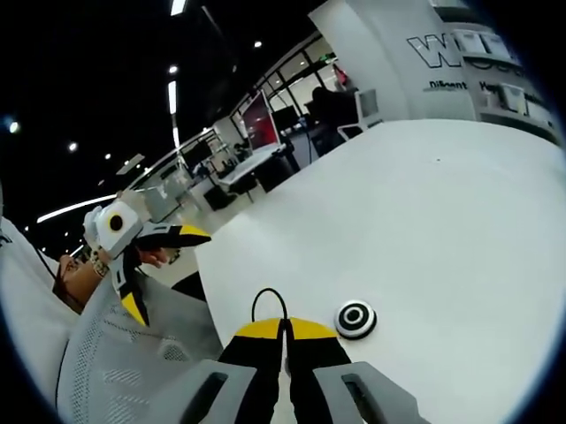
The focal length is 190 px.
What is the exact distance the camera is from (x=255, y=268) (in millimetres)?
329

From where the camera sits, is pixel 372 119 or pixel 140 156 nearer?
pixel 372 119

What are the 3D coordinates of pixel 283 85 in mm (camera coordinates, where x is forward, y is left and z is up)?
(3115, 36, 2912)

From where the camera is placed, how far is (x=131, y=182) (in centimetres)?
373.3

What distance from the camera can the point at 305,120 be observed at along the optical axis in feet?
6.506

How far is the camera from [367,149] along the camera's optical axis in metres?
0.585

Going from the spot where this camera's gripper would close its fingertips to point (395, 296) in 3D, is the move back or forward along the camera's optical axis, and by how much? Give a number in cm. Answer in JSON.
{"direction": "forward", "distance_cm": 4.6}

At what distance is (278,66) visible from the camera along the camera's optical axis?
2.807 meters

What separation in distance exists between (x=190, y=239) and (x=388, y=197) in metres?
0.346

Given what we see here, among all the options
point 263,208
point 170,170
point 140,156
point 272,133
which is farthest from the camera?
point 170,170

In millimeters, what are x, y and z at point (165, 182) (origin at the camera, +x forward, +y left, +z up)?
(4153, 3163, 1122)

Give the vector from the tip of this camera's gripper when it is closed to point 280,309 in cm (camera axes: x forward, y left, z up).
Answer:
(10.7, 1.0, -5.2)

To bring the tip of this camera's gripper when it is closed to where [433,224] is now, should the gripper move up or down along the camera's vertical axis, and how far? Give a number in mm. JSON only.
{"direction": "up", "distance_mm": 62}

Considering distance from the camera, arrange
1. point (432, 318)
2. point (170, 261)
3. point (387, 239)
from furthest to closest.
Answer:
point (170, 261) → point (387, 239) → point (432, 318)

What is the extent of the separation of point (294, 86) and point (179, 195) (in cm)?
384.3

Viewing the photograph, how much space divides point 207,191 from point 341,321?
3578mm

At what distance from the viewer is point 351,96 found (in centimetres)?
147.0

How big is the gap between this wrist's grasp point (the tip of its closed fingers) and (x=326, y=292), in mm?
112

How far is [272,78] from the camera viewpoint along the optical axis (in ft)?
10.296

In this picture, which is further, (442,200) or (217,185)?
(217,185)

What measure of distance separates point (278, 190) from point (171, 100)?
3100 millimetres

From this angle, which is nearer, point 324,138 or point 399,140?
point 399,140

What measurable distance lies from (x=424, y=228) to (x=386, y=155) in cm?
35.1

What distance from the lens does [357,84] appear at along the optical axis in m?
1.569

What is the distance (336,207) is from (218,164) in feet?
13.367

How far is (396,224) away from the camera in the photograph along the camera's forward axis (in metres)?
0.255

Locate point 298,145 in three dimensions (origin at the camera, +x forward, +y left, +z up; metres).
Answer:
(1.979, -0.150, 0.898)
